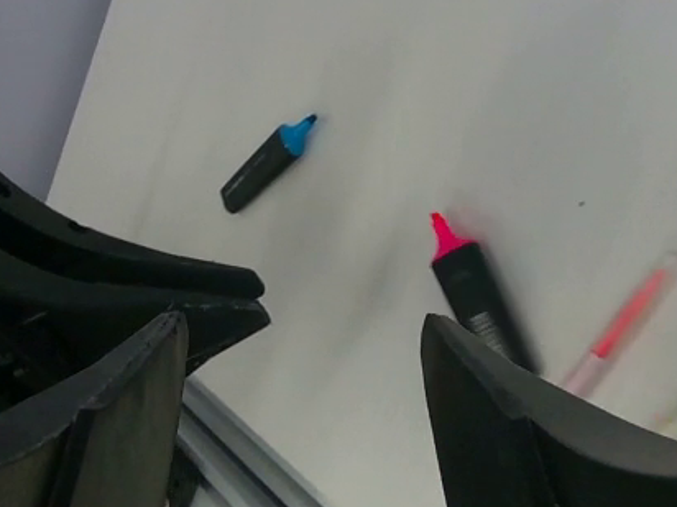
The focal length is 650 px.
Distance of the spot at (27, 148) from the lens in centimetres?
68.5

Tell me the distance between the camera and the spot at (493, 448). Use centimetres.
9.5

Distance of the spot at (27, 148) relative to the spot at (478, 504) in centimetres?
70.3

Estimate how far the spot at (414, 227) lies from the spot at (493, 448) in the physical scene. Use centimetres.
27.6

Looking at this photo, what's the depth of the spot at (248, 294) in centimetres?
27.7

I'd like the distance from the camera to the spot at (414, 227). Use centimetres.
36.6

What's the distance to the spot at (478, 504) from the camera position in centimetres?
10.3

